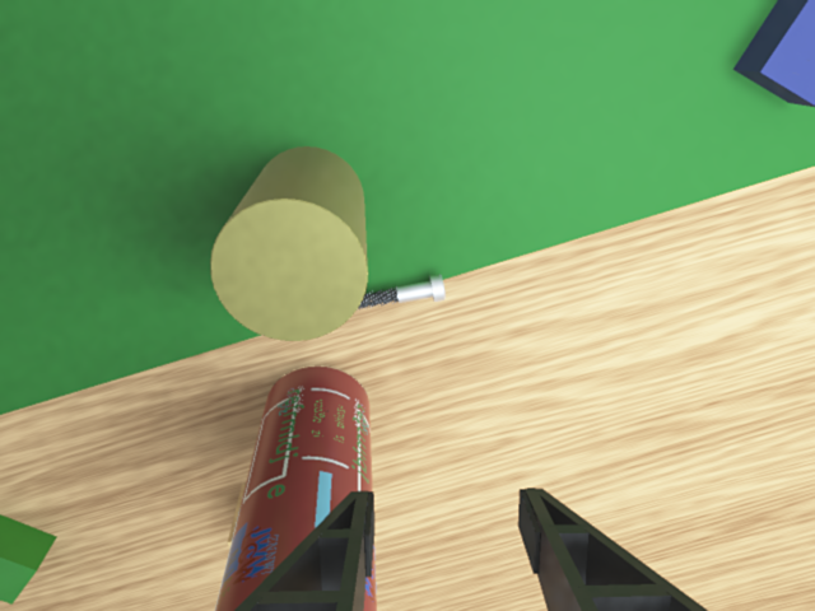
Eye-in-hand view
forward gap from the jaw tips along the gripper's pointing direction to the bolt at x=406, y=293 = 4.6 inches
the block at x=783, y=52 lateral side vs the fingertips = Right
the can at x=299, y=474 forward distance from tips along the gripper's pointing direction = 2.2 inches
